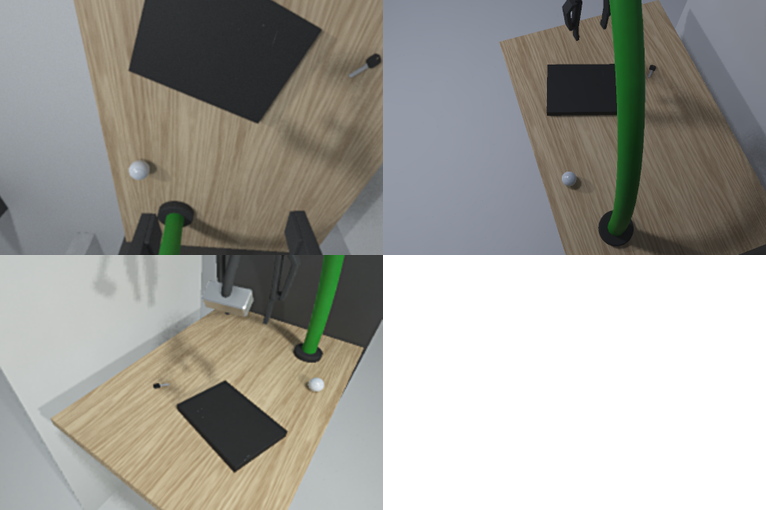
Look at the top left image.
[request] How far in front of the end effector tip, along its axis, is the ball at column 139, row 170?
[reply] 255 millimeters
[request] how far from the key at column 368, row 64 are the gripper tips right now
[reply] 368 millimeters
